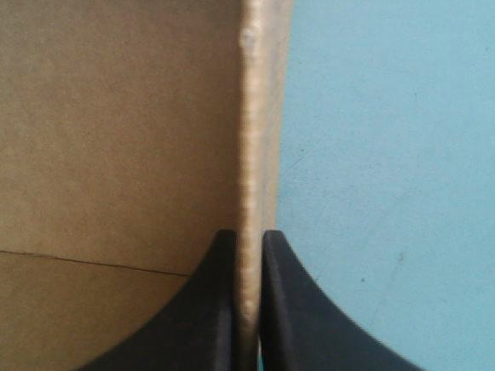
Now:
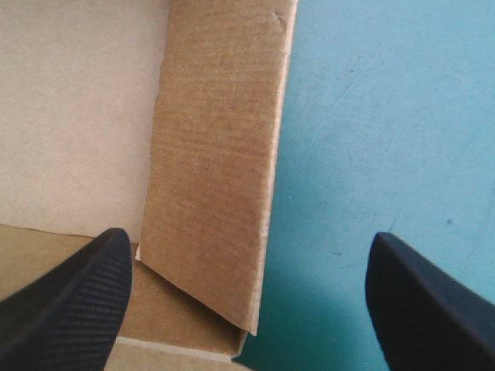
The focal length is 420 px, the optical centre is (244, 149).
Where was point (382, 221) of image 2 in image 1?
[312, 271]
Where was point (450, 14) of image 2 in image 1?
[376, 123]
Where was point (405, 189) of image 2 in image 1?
[332, 248]
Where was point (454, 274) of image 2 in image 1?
[363, 325]
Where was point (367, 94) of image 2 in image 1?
[311, 169]
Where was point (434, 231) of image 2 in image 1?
[350, 286]
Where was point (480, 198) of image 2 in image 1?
[388, 264]
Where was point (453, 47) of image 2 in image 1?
[376, 146]
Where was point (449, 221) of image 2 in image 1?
[362, 279]
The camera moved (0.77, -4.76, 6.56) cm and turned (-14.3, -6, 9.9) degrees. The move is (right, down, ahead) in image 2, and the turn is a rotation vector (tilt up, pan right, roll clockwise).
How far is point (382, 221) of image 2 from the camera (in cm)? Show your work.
In image 1: (312, 271)
Lens distortion: small
Corrected for the turn = (312, 271) rotated by (14.3, 6, -9.9) degrees = (366, 148)
Shift in y = 148 - 221 = -73 px
Pixels from centre = 148 - 149 = -1 px
Depth = (focal length · move down - pixels from centre · move ahead) / shift = (420 · (-4.76) - (-1) · 6.56) / (-73) = (-1999.2 - (-6.56)) / (-73) = -1992.64 / (-73) = 27.3 cm
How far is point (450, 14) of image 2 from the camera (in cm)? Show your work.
In image 1: (376, 123)
Lens distortion: small
Corrected for the turn = (376, 123) rotated by (14.3, 6, -9.9) degrees = (419, -18)
Shift in y = -18 - 14 = -32 px
Pixels from centre = -18 - 149 = -167 px
Depth = (focal length · move down - pixels from centre · move ahead) / shift = (420 · (-4.76) - (-167) · 6.56) / (-32) = (-1999.2 - (-1095.52)) / (-32) = -903.68 / (-32) = 28.2 cm
